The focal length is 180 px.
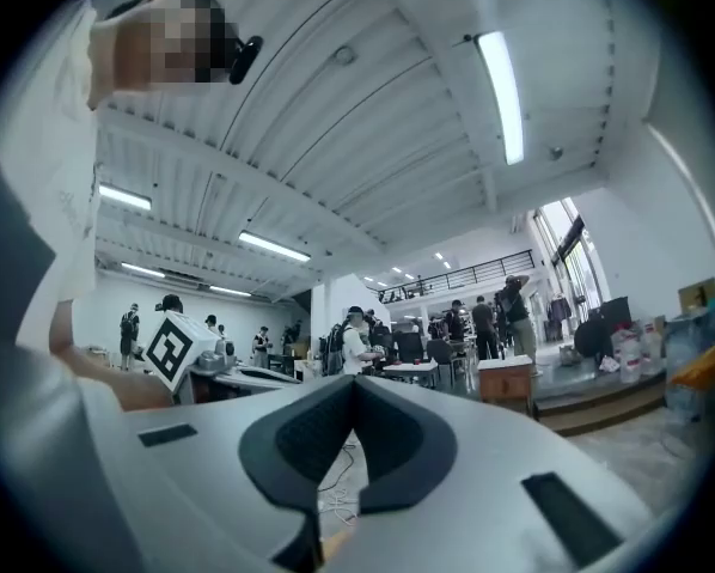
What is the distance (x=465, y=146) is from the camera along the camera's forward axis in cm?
152.7

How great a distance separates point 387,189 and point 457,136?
1.072m

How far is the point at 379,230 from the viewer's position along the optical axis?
3216 mm

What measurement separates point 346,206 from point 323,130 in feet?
3.898

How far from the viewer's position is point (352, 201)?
239.2 cm

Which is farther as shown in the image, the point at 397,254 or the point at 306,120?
the point at 397,254

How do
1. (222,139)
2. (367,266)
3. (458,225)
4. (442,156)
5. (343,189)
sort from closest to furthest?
(222,139), (442,156), (343,189), (458,225), (367,266)

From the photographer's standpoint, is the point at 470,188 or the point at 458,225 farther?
the point at 458,225

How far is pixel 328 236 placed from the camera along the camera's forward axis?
10.683ft

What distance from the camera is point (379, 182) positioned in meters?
2.074

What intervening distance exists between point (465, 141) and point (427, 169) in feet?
1.840

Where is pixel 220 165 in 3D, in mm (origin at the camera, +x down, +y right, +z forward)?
(-1243, -1400, 1301)

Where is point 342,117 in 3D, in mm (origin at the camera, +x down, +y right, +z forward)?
(-1542, -114, 1237)

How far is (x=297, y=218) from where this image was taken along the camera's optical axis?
2.629 m

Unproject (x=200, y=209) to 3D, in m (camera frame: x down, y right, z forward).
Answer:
(-1.165, -2.406, 2.008)

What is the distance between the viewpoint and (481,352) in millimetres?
3606

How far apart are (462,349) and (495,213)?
9.554ft

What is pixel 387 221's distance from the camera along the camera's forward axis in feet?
9.805

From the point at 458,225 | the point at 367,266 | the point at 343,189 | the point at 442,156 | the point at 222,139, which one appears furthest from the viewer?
the point at 367,266

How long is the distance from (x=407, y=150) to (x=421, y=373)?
9.504 ft

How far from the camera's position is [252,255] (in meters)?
3.339

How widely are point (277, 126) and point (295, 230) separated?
1849 millimetres

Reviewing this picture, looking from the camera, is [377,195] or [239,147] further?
[377,195]
